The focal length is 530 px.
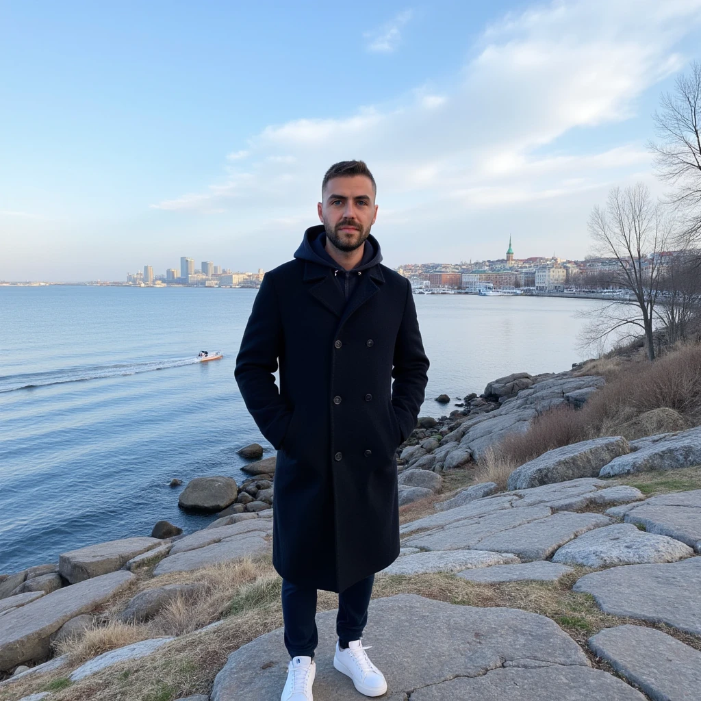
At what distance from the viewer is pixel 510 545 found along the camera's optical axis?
4520 millimetres

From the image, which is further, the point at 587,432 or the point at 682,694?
the point at 587,432

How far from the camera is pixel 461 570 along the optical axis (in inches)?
161

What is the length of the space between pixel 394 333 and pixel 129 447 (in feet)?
62.9

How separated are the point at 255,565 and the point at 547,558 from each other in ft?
10.9

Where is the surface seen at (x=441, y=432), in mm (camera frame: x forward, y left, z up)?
(19938, -3406, -3075)

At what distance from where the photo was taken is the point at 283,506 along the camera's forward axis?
8.11 ft

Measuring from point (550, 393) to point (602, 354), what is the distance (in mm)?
14816

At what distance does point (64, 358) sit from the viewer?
4006 centimetres

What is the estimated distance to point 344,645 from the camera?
2697 millimetres

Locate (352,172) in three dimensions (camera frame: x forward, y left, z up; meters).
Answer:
(2.48, -0.01, 0.82)

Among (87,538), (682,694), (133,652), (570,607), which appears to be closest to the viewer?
(682,694)

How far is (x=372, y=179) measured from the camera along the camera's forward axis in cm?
255

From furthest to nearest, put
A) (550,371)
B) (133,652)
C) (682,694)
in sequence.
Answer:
(550,371), (133,652), (682,694)

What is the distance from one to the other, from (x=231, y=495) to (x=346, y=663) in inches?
510

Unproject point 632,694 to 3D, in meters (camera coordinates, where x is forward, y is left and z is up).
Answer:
(2.29, -1.21, -1.47)

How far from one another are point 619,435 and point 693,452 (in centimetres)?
228

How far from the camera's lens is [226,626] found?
361 cm

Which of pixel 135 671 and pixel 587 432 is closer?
pixel 135 671

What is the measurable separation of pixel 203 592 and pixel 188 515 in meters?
9.45

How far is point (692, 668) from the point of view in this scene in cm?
245

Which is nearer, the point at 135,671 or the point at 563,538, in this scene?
the point at 135,671

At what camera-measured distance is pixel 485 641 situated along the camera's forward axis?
2.82 meters
